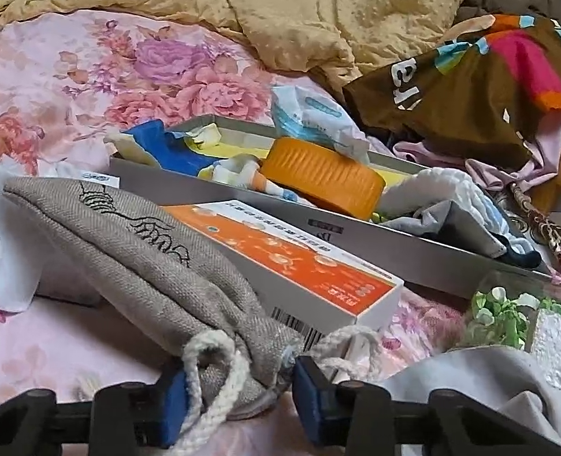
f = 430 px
The spot at (160, 334) sits 147 mm from the camera.
From the lens, the spot at (231, 320) is about 137 mm away.
The estimated depth of the spot at (511, 320) from the camera is 227 mm.
In this photo, of the spot at (409, 186) and the spot at (168, 38), the more distant one is the spot at (168, 38).
